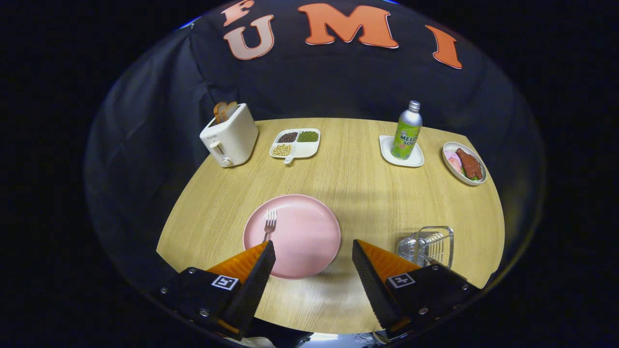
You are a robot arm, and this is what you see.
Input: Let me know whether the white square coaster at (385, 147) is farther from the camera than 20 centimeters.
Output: yes
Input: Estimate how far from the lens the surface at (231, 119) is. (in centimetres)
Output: 37.7
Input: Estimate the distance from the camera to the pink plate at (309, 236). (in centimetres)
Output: 29.8
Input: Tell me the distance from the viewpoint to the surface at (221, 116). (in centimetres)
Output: 38.4
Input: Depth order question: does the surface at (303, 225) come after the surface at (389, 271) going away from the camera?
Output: yes
